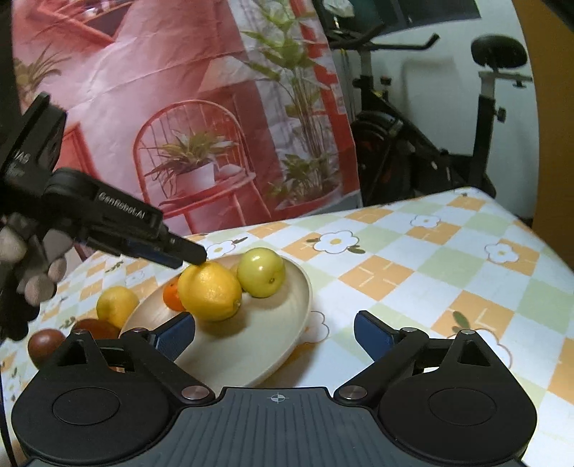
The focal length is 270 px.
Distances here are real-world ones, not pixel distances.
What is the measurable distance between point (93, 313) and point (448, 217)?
53.4 cm

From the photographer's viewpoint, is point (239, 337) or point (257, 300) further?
point (257, 300)

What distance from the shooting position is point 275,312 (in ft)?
0.786

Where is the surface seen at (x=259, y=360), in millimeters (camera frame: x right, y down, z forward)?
(-12, 85, 196)

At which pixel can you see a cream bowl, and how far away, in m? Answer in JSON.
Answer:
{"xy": [287, 323], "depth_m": 0.221}

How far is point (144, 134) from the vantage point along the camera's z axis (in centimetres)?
76.7

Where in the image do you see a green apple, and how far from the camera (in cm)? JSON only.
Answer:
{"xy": [261, 271], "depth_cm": 24.1}

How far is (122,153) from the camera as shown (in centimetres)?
75.4

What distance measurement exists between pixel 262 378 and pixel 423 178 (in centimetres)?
114.8

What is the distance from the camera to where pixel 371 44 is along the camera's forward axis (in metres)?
0.845

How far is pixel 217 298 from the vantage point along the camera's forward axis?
0.729 ft

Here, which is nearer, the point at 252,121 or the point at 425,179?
the point at 252,121

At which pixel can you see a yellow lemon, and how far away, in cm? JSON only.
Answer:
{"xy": [210, 291], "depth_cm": 22.2}

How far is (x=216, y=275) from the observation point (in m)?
0.230

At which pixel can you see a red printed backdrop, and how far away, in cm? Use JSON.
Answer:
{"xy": [179, 107], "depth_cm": 78.7}

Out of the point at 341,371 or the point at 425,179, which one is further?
the point at 425,179

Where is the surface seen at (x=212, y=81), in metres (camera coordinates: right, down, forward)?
(-0.221, -0.606, 0.801)

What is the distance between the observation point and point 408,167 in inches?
40.75

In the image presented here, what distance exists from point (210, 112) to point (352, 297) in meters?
0.861

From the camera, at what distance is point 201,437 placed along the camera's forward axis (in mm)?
43

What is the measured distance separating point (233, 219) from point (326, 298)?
0.821 m
